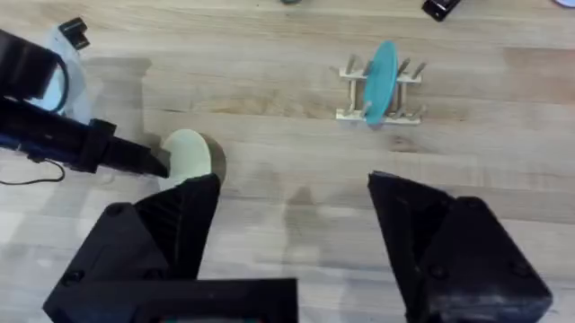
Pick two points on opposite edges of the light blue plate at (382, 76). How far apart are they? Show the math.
True size ≈ 11.0 cm
Edges: (373, 124), (389, 41)
Size in pixels = √((389 - 373)² + (124 - 41)²) = 85 px
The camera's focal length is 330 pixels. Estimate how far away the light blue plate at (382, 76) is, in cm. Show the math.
Distance = focal length × true size / size in pixels = 330 × 11.0 / 85 = 42.7 cm
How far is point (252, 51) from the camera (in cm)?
54.4
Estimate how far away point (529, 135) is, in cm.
50.1
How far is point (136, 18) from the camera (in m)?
0.564
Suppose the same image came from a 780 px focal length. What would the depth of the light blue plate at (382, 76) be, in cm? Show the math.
Distance = focal length × true size / size in pixels = 780 × 11.0 / 85 = 100.9 cm
